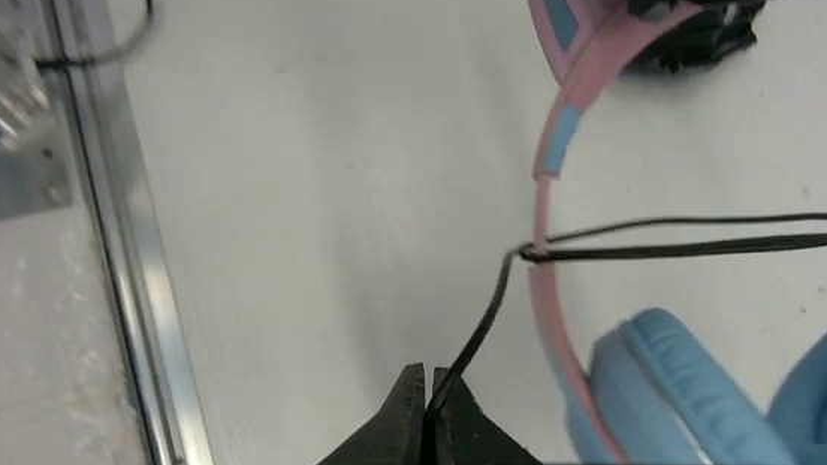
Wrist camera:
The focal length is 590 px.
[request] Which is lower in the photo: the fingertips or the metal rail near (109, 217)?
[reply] the fingertips
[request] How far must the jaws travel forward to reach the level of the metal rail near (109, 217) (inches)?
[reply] 9.2
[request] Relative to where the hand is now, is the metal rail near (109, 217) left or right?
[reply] left
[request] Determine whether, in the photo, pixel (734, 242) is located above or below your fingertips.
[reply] above
